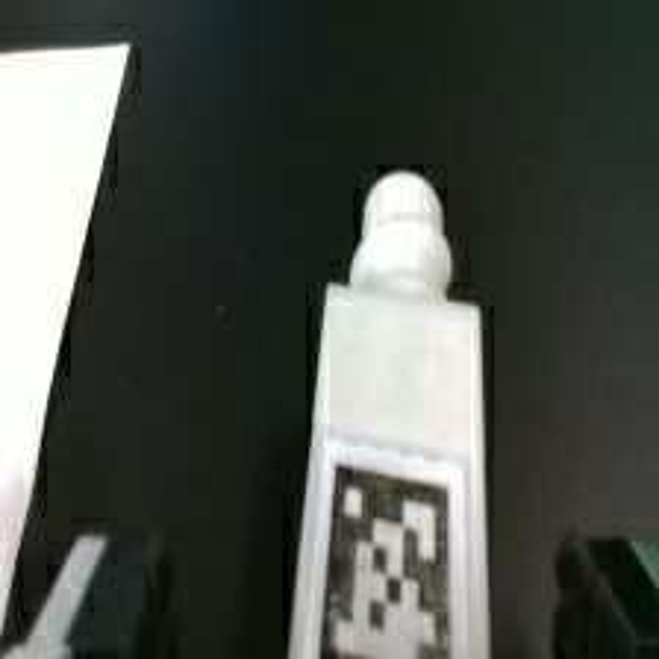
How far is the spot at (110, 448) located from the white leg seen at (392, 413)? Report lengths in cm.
about 7.7 cm
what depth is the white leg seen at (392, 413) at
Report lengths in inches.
about 3.3 in
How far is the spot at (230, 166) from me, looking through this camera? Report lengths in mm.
about 154 mm
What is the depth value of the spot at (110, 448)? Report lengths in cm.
about 11.9 cm
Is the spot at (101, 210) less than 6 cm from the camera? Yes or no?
no
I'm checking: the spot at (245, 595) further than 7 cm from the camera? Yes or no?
yes
